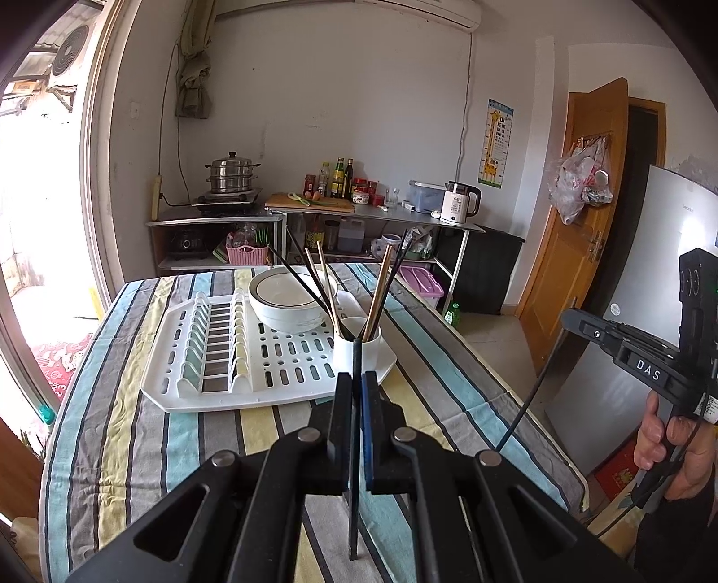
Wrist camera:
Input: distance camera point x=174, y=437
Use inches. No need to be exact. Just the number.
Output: 10
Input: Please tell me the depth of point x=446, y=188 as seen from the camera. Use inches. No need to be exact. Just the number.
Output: 58
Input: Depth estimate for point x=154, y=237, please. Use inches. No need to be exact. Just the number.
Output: 45
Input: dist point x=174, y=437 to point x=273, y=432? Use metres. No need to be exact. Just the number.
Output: 0.13
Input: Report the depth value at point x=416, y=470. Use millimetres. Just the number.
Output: 63
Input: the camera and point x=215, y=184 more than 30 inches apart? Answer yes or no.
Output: Yes
